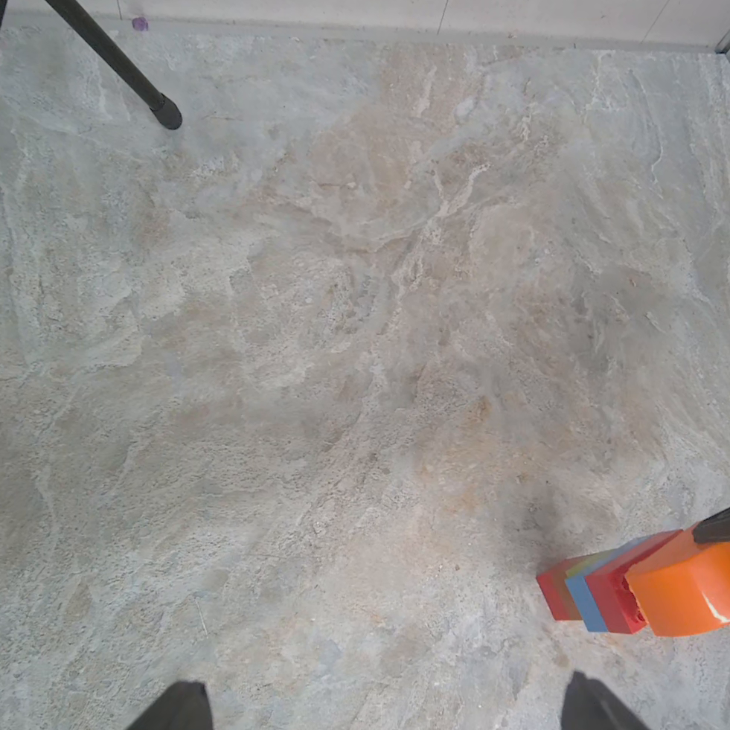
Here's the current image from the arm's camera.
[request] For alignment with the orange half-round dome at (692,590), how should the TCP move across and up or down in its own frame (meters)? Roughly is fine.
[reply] Right 0.15 meters and down 0.09 meters
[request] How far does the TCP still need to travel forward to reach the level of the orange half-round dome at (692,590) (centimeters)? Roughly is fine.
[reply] Around 12 centimeters
